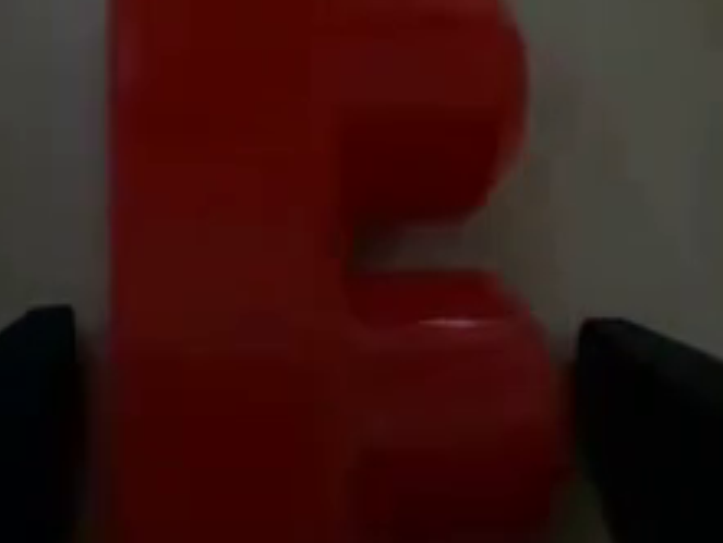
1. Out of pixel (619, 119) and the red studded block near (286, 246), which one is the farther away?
pixel (619, 119)
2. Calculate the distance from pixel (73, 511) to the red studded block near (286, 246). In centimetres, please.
3.6
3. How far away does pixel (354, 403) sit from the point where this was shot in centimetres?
9.0
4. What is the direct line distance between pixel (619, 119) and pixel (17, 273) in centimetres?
6.6
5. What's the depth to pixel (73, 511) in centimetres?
10.1
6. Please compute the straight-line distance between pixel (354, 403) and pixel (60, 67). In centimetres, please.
5.3
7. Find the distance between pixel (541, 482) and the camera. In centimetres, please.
9.5
